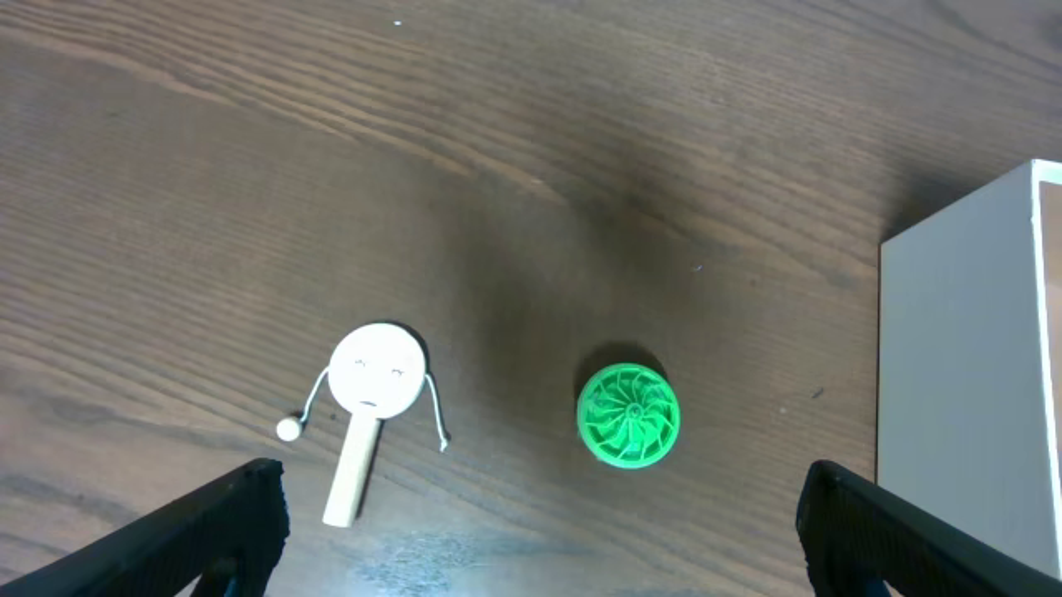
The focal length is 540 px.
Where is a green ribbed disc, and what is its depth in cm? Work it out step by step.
Location: (628, 420)
Edge pixels: (628, 364), (628, 468)
Span in pixels = 468 - 364 = 104 px
Real span ~ 5.1 cm
Distance = focal length * real span / span in pixels = 540 * 5.1 / 104 = 26.5 cm
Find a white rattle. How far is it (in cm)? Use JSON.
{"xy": [377, 373], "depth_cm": 28.3}
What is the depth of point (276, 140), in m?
0.329
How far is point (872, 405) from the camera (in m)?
0.302
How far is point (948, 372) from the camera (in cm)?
25.1
